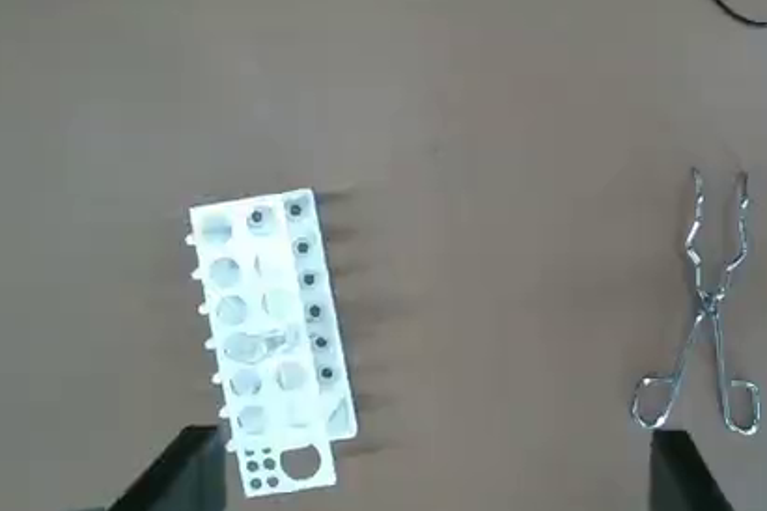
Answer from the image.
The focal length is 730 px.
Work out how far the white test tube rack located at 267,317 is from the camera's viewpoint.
538 mm.
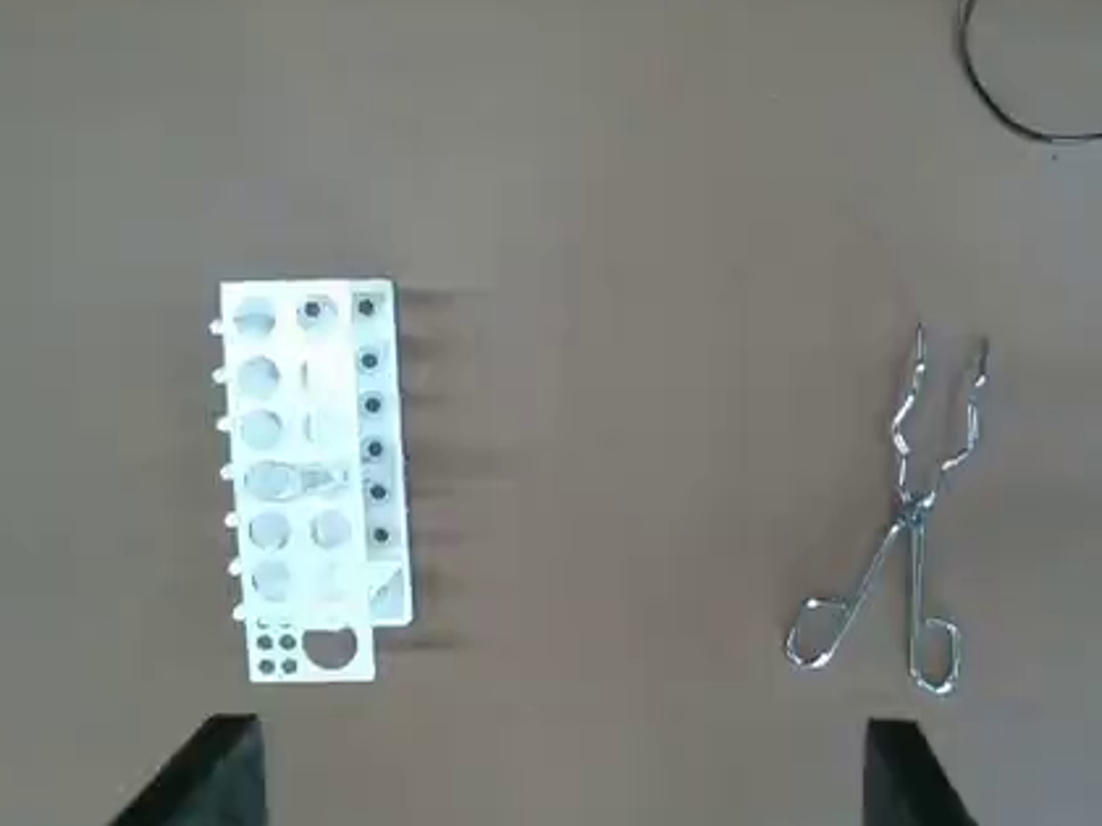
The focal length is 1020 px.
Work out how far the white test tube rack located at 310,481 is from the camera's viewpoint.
557 mm.
